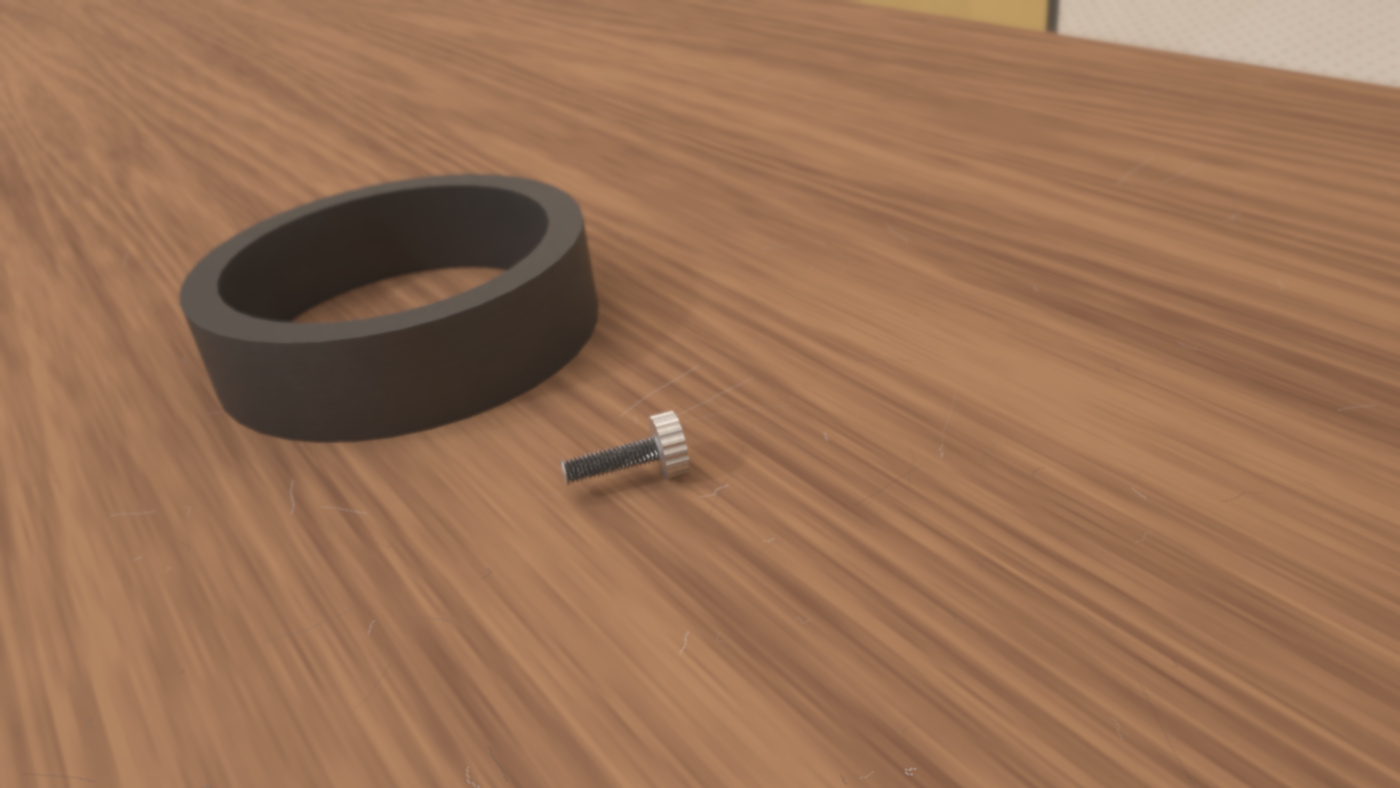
[request] Which has the lower depth value, the spot at pixel (1243, 609) or the bolt near (636, 453)?
[A] the bolt near (636, 453) [B] the spot at pixel (1243, 609)
[reply] [B] the spot at pixel (1243, 609)
[request] depth of the spot at pixel (430, 169)
[A] 36.9 cm [B] 18.2 cm
[reply] [A] 36.9 cm
[request] Check which of the spot at pixel (324, 185) and the spot at pixel (286, 286) is farther from the camera.
[A] the spot at pixel (324, 185) [B] the spot at pixel (286, 286)
[reply] [A] the spot at pixel (324, 185)
[request] Which of the two, the spot at pixel (373, 194) or the spot at pixel (1211, 304), is further from the camera?
[A] the spot at pixel (373, 194) [B] the spot at pixel (1211, 304)
[reply] [A] the spot at pixel (373, 194)
